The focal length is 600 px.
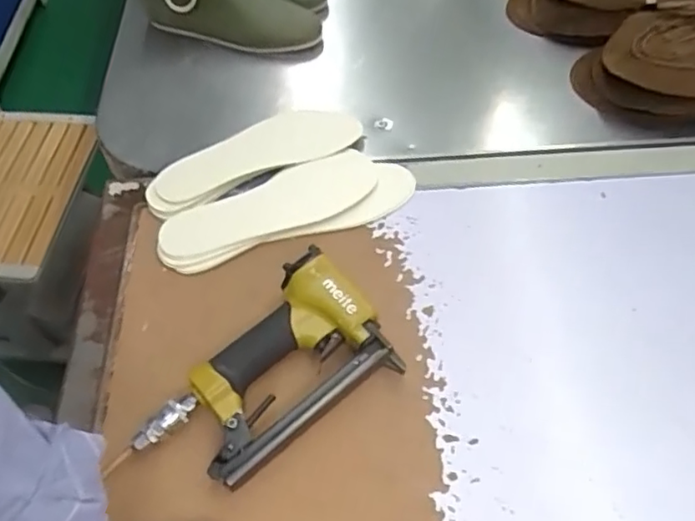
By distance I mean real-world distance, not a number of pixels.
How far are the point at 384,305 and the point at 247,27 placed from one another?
432mm

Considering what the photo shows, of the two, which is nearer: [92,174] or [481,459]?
[481,459]

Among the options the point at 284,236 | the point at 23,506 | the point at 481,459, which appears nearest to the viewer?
the point at 23,506

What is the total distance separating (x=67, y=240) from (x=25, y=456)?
1064 mm

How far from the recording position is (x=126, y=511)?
46.6 cm

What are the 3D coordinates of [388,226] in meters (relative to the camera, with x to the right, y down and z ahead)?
(0.042, -0.035, 0.630)

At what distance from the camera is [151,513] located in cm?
46.7

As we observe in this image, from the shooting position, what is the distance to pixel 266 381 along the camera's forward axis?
522 millimetres

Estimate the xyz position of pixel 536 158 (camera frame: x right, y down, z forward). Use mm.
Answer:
(208, -113, 665)

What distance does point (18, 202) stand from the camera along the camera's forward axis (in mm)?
1048

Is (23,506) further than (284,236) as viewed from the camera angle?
No

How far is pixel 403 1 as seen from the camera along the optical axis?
81.9cm

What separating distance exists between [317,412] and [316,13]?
52.2 centimetres

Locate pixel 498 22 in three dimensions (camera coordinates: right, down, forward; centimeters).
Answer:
(20.6, -32.6, 82.5)

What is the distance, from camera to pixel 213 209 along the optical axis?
63.4 centimetres

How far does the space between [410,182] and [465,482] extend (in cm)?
31.0

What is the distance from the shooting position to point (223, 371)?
1.675 feet

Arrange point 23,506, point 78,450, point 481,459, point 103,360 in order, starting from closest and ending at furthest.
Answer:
1. point 23,506
2. point 78,450
3. point 481,459
4. point 103,360

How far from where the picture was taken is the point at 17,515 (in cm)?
31.4

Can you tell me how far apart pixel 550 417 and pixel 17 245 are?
91.3cm

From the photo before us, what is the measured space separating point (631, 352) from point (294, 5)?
57.2cm

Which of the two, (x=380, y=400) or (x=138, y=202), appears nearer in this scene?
(x=380, y=400)

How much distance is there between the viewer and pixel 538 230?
618 millimetres
